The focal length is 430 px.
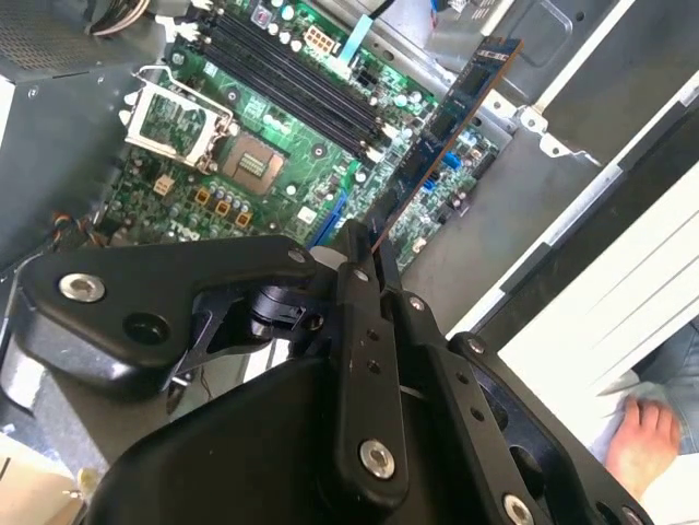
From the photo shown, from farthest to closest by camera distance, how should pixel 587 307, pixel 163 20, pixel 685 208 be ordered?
pixel 587 307, pixel 685 208, pixel 163 20

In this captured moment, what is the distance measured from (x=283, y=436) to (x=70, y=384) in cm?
3.3

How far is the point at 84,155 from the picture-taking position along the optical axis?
0.289 metres

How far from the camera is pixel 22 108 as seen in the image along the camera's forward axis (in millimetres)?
196

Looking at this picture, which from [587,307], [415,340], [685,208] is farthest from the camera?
[587,307]

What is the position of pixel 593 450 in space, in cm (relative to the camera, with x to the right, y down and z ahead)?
(42.5, 32.7, 74.2)

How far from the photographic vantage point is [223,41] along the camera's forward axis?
0.975 feet

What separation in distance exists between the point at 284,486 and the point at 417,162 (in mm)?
115

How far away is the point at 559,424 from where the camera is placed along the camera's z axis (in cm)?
9.6

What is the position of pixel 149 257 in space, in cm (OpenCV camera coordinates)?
(-3.9, -0.1, 8.3)

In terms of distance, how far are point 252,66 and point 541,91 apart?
0.201 m

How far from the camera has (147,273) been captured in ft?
0.261

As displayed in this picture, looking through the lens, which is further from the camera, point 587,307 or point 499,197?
point 587,307

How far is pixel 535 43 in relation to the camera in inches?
12.20

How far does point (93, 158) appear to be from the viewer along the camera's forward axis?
30.5cm

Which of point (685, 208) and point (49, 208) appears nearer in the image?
point (49, 208)

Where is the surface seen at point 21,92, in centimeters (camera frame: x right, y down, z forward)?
(-14.5, -7.5, 18.9)

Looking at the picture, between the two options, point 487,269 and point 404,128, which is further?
point 404,128

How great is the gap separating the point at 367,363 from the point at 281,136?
283 mm

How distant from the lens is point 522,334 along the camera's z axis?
22.7 centimetres

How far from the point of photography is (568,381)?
0.489 meters

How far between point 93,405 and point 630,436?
0.868 m

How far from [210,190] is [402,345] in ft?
0.917
